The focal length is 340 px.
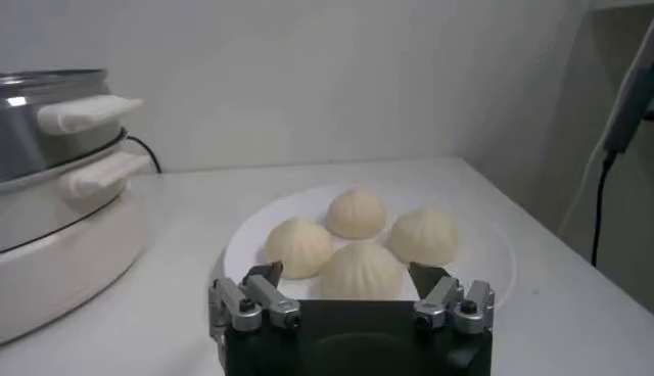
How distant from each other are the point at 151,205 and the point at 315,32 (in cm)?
40.5

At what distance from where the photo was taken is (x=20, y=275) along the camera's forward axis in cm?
28.4

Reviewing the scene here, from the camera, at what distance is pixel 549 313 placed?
334 millimetres

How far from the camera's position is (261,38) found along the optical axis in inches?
22.92

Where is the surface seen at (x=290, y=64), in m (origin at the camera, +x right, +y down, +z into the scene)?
(-0.072, -0.223, 0.599)

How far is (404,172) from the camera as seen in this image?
65.1cm

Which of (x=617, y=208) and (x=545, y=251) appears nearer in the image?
(x=545, y=251)

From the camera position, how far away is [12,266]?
0.277m

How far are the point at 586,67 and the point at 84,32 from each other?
903 mm

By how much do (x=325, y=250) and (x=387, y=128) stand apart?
0.362m

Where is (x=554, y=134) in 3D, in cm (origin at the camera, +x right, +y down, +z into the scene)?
(44.3, -10.9, 65.8)

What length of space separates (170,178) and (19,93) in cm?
40.9

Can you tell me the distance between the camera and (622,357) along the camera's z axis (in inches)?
11.32

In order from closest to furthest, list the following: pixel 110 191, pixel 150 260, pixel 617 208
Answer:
pixel 110 191 < pixel 150 260 < pixel 617 208

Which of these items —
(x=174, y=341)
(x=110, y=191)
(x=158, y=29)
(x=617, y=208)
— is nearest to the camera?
(x=174, y=341)

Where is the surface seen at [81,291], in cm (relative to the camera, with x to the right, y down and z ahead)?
(-24.7, 10.1, 32.8)

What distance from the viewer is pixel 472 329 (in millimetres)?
143

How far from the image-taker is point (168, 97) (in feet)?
2.035

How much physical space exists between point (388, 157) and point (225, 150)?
32.6 cm

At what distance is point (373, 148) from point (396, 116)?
7.5cm

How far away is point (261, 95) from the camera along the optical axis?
0.620 m

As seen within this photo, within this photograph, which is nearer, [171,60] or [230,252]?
[230,252]

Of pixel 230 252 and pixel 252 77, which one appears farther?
pixel 252 77
